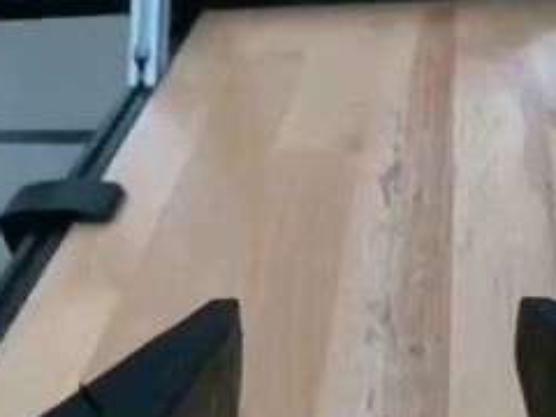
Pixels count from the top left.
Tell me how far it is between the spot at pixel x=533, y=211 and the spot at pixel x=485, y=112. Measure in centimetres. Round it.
9
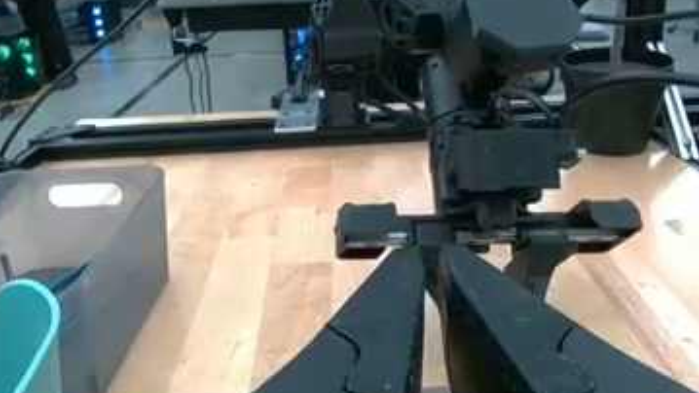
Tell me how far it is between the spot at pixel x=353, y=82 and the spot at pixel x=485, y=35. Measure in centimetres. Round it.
45
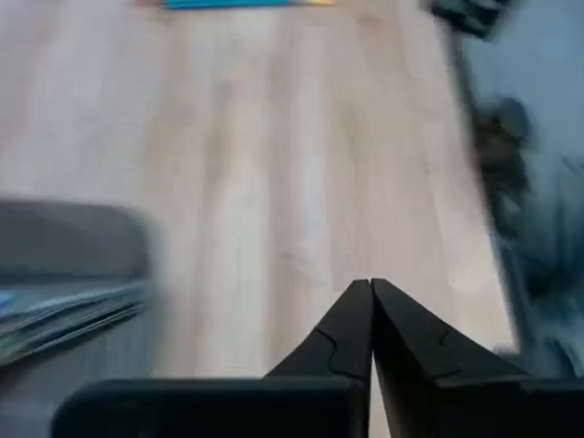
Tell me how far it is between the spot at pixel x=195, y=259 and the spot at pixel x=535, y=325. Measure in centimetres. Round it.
27
